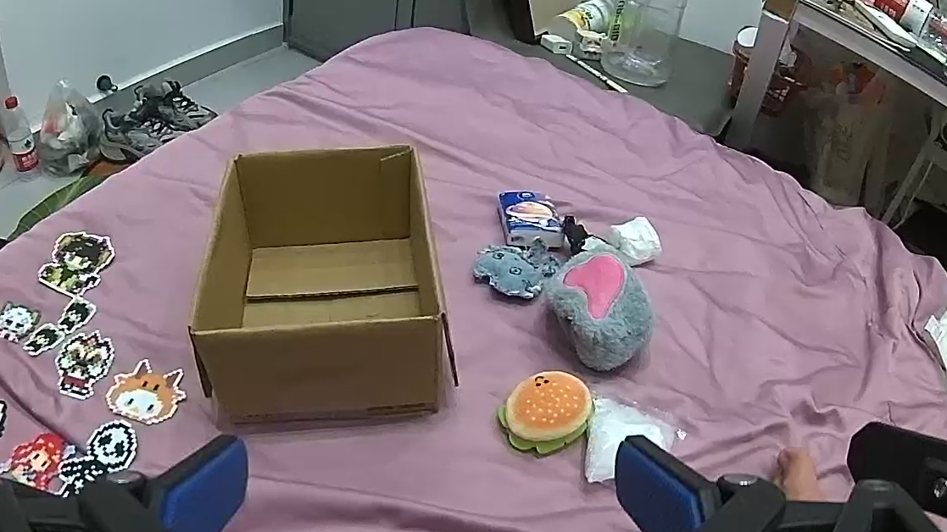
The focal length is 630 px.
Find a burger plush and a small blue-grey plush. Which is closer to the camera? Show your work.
Burger plush: at (547, 411), depth ≈ 39.7 cm
Small blue-grey plush: at (513, 270), depth ≈ 50.7 cm
Depths: 39.7 < 50.7
Closer: burger plush
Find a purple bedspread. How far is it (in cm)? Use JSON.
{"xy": [738, 270], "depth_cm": 55.8}
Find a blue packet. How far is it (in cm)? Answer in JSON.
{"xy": [530, 218], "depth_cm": 55.1}
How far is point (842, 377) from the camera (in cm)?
47.5
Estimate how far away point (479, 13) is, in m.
0.96
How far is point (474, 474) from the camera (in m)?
0.39
